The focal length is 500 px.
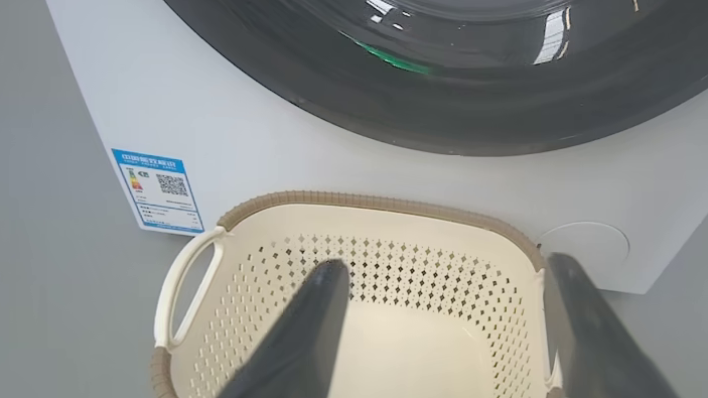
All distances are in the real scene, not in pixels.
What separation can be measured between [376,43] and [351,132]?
9.9cm

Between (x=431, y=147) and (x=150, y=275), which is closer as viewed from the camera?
(x=431, y=147)

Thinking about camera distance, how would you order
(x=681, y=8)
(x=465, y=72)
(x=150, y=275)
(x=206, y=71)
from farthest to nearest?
(x=150, y=275)
(x=206, y=71)
(x=465, y=72)
(x=681, y=8)

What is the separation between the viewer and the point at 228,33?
0.345 metres

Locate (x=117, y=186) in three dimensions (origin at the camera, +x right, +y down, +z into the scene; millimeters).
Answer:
(-271, -14, 639)

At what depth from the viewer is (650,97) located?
0.964ft

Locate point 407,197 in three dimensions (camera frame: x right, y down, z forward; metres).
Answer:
(0.051, 0.000, 0.464)

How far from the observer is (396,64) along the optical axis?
34.2 centimetres

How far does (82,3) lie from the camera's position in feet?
1.274

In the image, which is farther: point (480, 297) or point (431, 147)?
point (480, 297)

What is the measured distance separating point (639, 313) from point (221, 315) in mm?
433

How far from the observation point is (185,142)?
46.7 cm

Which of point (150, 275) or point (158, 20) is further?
point (150, 275)

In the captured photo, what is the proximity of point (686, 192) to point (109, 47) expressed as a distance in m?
0.493

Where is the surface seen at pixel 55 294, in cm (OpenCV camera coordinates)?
(-28.4, 9.3, 54.0)

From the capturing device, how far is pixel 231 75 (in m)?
0.405

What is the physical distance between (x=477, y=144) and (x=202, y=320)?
0.807 feet

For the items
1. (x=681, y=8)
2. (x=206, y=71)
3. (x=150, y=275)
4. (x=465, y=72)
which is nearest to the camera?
(x=681, y=8)

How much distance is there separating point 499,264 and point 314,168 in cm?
19.2

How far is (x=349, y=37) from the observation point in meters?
0.339

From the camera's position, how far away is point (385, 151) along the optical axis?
0.430 meters

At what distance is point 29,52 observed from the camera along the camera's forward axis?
0.802 metres

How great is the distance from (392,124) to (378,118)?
0.011 meters
